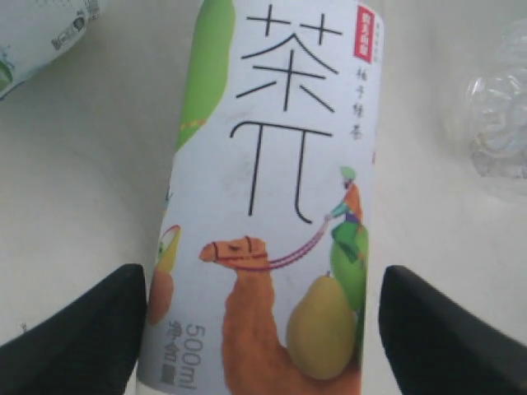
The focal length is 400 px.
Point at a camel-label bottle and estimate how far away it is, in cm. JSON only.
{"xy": [272, 164], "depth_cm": 10.5}
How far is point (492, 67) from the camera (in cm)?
17.7
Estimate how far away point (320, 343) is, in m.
0.098
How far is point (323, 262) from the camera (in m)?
0.102
